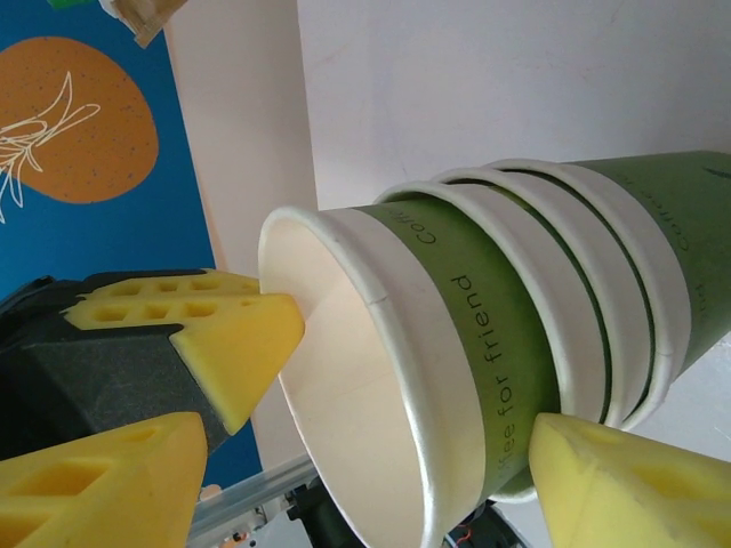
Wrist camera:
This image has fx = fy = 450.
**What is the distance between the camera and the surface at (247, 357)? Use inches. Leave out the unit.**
5.0

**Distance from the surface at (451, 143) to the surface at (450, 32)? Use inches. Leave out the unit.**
2.7

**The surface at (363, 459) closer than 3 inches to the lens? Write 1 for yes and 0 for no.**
0

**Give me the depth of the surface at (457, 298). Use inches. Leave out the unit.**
3.3

